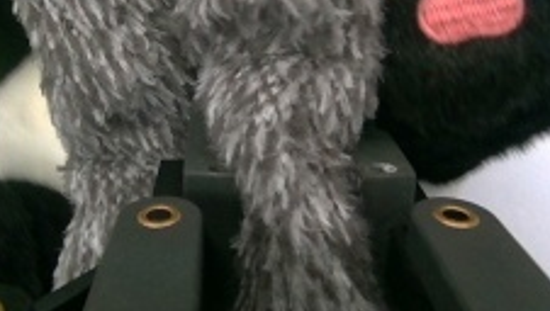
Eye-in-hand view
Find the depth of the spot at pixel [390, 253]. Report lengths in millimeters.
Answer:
82
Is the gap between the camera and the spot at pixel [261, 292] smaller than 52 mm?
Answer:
No.
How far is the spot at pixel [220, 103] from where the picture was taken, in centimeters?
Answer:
8.4
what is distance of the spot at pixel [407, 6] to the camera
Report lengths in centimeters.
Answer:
10.3
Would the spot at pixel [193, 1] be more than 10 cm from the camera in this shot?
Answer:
No.
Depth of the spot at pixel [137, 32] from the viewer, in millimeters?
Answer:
95
